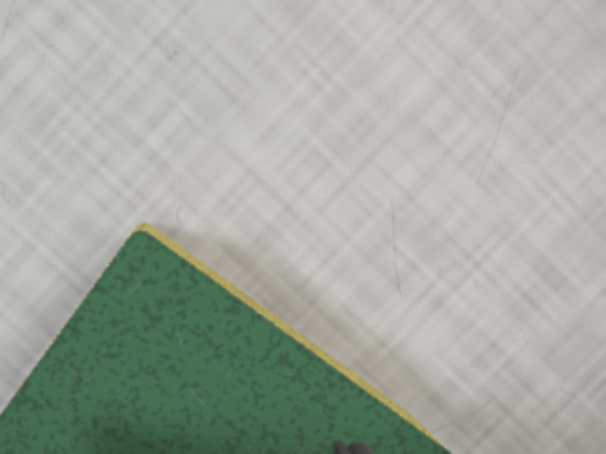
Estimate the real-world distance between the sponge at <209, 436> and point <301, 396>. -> Looks like 0.9 inches.
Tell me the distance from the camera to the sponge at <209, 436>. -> The sponge at <209, 436> sits about 7.0 inches away.
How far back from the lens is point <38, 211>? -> Around 8.0 inches.
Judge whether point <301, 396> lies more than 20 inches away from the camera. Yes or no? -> no
